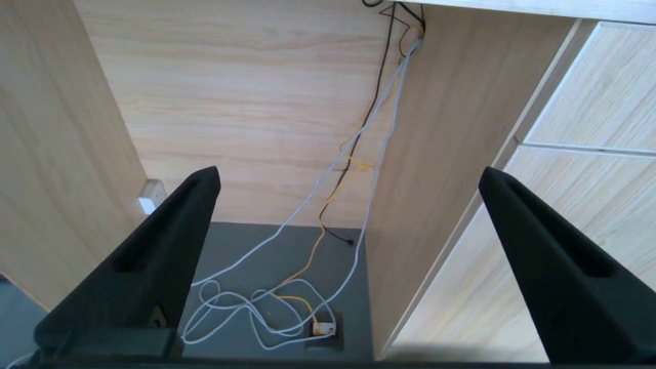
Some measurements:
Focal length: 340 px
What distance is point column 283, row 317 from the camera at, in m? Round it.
About 1.05 m from the camera.
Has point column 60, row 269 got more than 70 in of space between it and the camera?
nope
